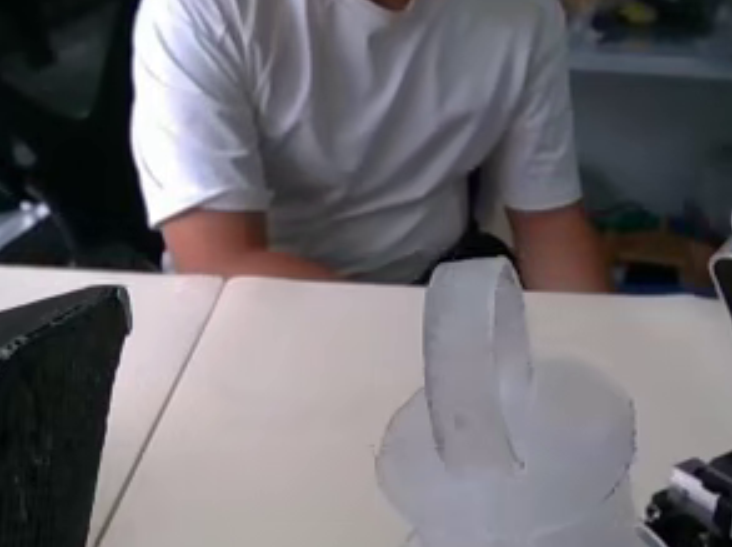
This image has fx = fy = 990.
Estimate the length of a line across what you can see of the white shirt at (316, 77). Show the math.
Actual size ≈ 47.9 cm
Endpoints: (135, 31), (571, 143)
Size in pixels = √((571 - 135)² + (143 - 31)²) = 450 px
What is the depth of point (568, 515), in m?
0.141
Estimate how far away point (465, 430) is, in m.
0.140
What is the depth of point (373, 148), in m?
0.999
